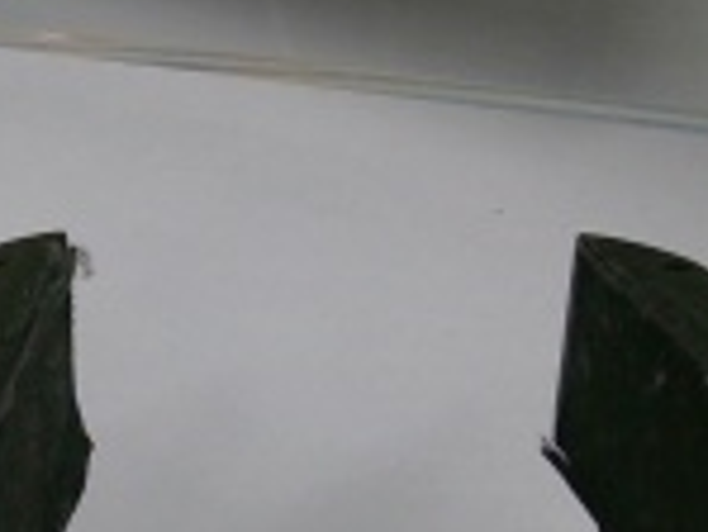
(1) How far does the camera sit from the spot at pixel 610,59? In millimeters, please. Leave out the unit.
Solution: 289
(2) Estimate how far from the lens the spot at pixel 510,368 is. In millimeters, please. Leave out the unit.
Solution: 207
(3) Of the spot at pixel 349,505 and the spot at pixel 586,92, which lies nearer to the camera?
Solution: spot at pixel 349,505
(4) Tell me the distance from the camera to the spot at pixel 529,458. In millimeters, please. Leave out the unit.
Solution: 192
